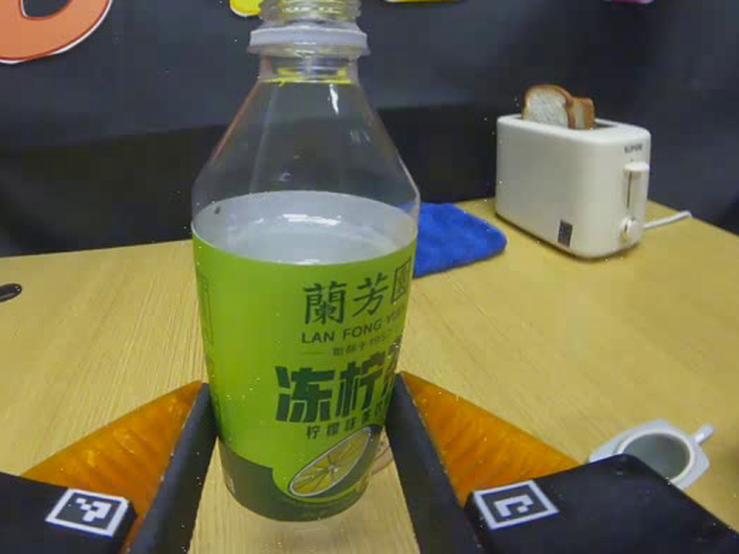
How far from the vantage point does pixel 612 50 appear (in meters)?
0.556

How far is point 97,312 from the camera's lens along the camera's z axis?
39.7cm

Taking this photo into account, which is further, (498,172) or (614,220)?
(498,172)

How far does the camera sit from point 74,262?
0.498m

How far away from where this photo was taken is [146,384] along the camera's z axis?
12.19 inches

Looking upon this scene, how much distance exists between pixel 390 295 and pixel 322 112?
5.0 centimetres

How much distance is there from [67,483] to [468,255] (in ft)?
1.434

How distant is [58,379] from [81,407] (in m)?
0.050

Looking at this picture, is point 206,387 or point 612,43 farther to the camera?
point 612,43

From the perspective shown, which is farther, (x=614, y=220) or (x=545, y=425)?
(x=614, y=220)

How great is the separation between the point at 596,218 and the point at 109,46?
623 millimetres

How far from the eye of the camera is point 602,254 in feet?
1.489

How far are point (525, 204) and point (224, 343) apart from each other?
1.597ft

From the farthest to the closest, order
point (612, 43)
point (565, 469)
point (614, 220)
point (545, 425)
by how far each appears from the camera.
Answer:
point (612, 43), point (614, 220), point (545, 425), point (565, 469)

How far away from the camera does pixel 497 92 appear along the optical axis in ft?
1.847

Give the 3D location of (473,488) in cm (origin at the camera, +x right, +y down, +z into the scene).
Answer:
(2.6, 5.6, 9.3)

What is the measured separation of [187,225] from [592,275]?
49.6 centimetres

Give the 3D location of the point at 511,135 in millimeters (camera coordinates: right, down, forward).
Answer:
(179, -186, 510)

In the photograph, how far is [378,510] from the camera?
0.716 ft

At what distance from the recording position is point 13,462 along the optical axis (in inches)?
8.37

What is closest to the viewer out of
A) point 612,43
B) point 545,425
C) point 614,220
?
point 545,425

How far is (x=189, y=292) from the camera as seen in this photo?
441 mm

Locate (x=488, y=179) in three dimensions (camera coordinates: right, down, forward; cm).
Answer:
(17.8, -15.5, 63.5)
